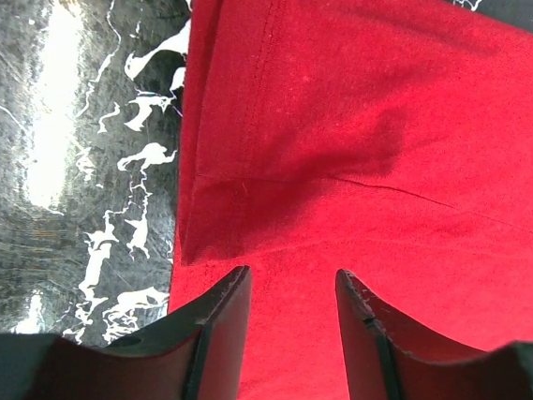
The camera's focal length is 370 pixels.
How far forward of the tool tip is the red cloth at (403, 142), along the tool axis? -> 67 mm.
For alignment with the red cloth, what lateral step should the arm take? -> Right 54 mm.
